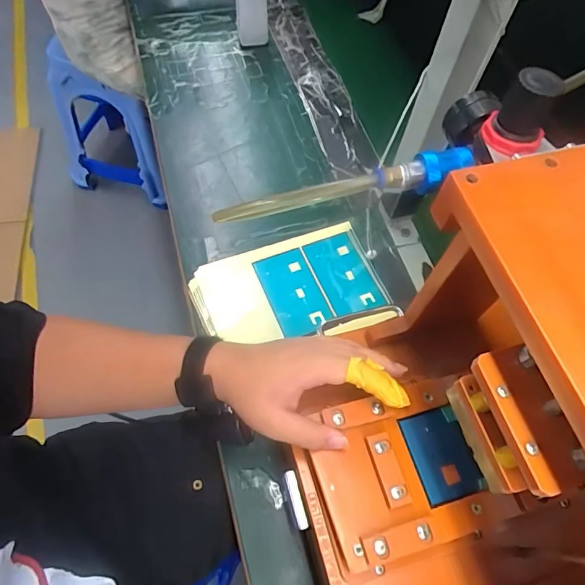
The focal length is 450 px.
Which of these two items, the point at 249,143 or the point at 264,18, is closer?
the point at 249,143

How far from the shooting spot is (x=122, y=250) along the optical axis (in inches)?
65.52

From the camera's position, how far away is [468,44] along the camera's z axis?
16.68 inches

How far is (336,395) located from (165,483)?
0.840 feet

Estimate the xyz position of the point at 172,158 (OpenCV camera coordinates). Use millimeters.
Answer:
(-194, -216, 717)

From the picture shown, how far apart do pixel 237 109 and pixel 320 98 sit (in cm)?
14.9

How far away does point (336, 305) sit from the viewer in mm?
593

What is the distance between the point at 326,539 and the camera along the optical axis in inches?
14.20

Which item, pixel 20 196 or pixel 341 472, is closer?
pixel 341 472

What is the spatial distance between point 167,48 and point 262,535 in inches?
32.89

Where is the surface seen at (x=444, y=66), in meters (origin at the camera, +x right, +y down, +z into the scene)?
(0.159, -0.237, 0.466)

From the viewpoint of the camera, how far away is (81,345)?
0.426 meters

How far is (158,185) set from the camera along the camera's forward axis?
1491mm

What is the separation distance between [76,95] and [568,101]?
52.98 inches

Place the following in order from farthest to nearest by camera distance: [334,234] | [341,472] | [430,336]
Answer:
[334,234]
[430,336]
[341,472]

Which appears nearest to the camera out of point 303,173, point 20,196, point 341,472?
point 341,472

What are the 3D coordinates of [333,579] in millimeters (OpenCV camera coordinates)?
(32, 224, 348)

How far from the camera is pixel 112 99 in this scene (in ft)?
4.083

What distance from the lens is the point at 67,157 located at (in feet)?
4.985

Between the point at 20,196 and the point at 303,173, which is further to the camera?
the point at 20,196

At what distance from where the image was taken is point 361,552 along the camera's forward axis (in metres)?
0.330

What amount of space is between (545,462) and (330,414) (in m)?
0.179

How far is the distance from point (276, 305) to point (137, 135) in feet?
3.251
